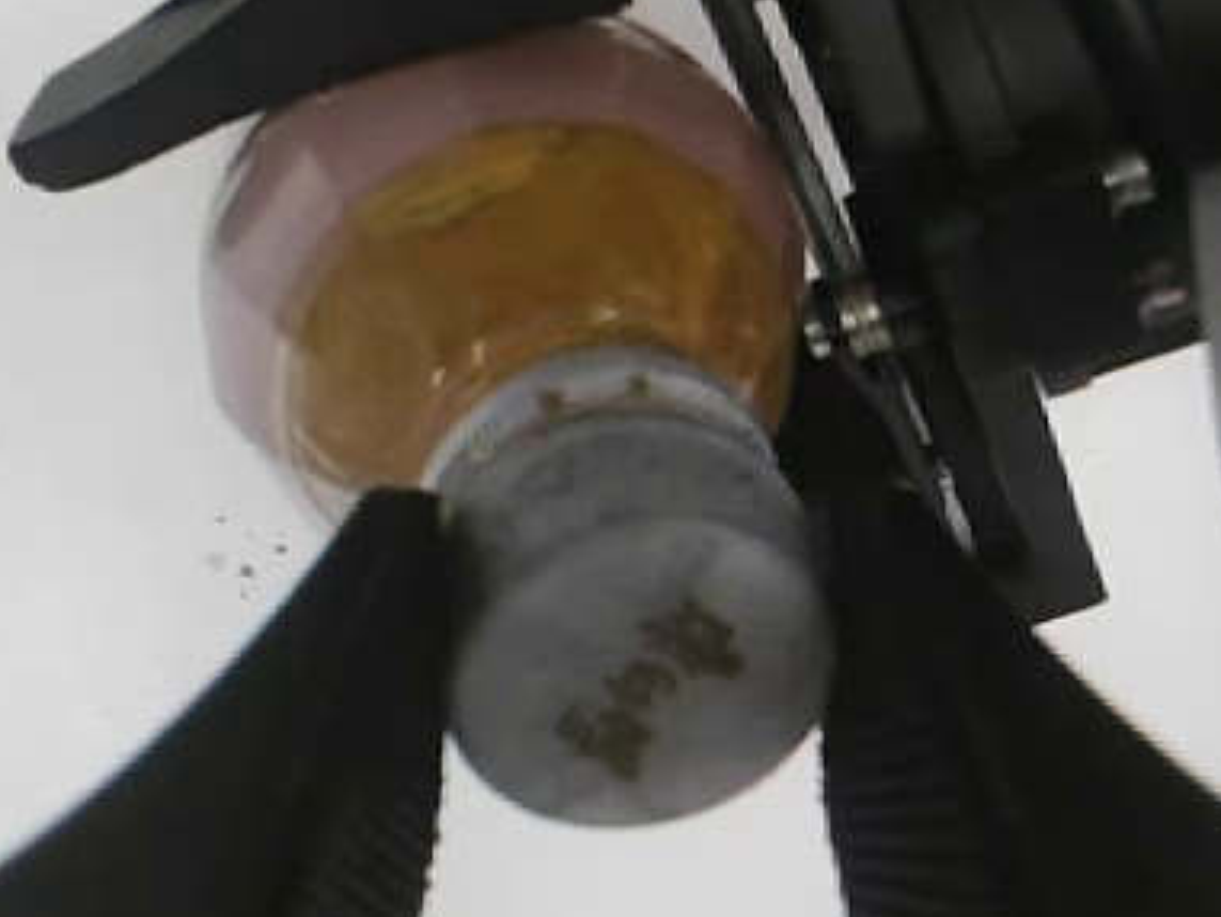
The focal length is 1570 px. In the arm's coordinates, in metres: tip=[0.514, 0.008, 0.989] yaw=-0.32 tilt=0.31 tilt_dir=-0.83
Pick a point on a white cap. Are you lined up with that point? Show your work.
White cap: pixel (645, 652)
Where the gripper would land: (643, 618)
Offset right in the image ≈ -0.002 m
Offset up in the image ≈ 0.006 m, ignoring height (the point only appears below the landing spot because of the viewpoint)
Image right, in the arm's axes = (cos(yaw), sin(yaw)) = (cos(-0.32), sin(-0.32)) = (0.949, -0.315)
Image up, in the arm's axes = (-sin(yaw), cos(yaw)) = (0.315, 0.949)
Move = offset right × image right + offset up × image up = -0.002 × (0.949, -0.315) + 0.006 × (0.315, 0.949) = (0.000, 0.006) m
Target = tip + move = (0.514, 0.008) + (0.000, 0.006) = (0.514, 0.014) m
Distance to move = √(0.000² + 0.006²) = 0.006 m
Lined up (within 0.02 m)? 0.006 < 0.02, so yes
